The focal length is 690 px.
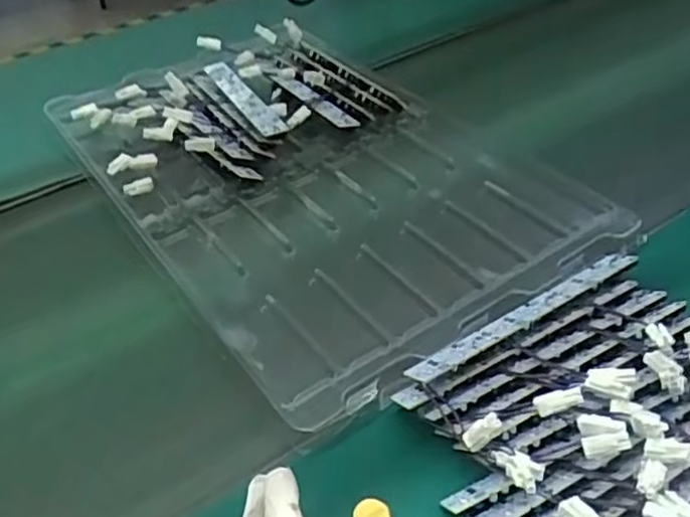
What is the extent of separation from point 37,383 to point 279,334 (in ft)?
0.573

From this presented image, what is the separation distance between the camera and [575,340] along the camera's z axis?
450 millimetres

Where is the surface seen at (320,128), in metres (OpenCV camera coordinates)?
(-0.024, -0.128, 0.682)

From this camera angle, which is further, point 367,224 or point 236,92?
point 236,92

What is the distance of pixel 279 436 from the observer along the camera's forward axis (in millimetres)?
429

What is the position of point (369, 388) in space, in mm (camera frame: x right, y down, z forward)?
(15, 80, 424)

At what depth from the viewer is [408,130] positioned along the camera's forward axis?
684mm

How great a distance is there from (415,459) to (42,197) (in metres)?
0.456

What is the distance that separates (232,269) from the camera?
54.6 centimetres

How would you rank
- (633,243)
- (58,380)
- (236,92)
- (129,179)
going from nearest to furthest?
1. (58,380)
2. (633,243)
3. (129,179)
4. (236,92)

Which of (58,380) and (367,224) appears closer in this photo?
(58,380)

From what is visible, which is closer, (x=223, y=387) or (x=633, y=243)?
(x=223, y=387)

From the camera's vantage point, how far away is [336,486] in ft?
1.318

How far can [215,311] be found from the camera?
0.506 m

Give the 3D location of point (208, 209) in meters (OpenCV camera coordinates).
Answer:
(-0.119, -0.042, 0.604)

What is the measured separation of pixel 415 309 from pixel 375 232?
3.66 inches

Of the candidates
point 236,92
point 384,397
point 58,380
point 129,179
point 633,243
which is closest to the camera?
point 384,397

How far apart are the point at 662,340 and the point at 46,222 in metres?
0.516

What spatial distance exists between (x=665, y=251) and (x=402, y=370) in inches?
9.55

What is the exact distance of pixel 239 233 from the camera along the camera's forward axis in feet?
1.906

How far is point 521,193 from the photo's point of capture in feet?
1.972

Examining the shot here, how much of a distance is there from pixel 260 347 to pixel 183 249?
129 millimetres

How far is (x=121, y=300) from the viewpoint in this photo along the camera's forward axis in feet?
1.761
